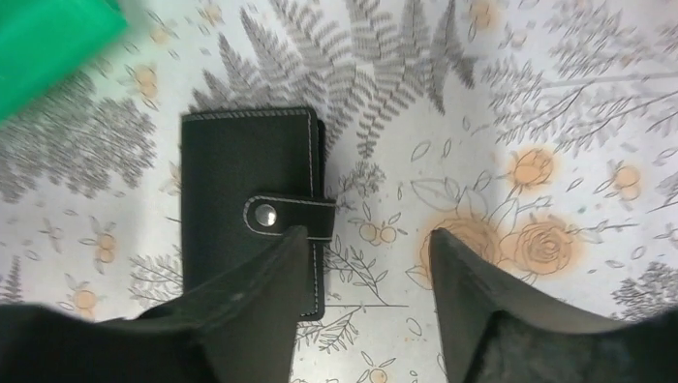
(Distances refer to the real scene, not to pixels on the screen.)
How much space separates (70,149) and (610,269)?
29.7 centimetres

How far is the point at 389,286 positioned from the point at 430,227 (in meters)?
0.04

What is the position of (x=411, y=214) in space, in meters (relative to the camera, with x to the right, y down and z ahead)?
(0.037, 0.012, 0.213)

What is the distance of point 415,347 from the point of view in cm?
21.5

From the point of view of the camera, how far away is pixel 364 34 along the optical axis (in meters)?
0.21

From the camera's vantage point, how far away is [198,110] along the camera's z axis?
9.16 inches

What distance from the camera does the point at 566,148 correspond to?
0.645 ft

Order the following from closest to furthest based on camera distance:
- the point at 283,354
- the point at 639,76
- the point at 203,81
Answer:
the point at 283,354 < the point at 639,76 < the point at 203,81

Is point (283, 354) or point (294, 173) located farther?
point (294, 173)

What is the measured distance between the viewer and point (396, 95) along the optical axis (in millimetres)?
212

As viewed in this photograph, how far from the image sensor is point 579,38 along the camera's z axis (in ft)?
0.63

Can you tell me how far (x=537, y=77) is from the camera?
19.8cm

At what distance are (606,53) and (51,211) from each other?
0.31 metres

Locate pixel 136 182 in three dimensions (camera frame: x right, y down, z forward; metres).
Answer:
(-0.113, -0.005, 0.242)

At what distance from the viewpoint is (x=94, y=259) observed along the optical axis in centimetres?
24.9

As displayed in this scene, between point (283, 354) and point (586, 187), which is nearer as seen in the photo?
point (283, 354)

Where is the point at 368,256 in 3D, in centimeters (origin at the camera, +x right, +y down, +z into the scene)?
(1.6, 3.4, 21.8)

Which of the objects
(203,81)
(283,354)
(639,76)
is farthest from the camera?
(203,81)

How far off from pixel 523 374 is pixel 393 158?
0.16 meters

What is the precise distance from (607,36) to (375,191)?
5.36 inches

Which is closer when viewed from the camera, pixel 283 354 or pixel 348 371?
pixel 283 354

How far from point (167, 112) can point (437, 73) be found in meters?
0.15

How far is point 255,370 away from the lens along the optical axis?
3.33 inches
